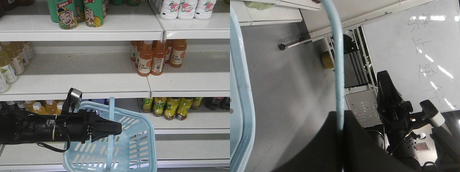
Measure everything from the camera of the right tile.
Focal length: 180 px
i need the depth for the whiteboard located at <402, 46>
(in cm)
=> 178.3
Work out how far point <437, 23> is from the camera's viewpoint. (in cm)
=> 164.9
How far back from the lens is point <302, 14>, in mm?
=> 2219
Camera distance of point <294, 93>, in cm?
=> 181.6
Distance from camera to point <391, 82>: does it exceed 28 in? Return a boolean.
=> False
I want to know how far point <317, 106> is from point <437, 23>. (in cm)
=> 158.4
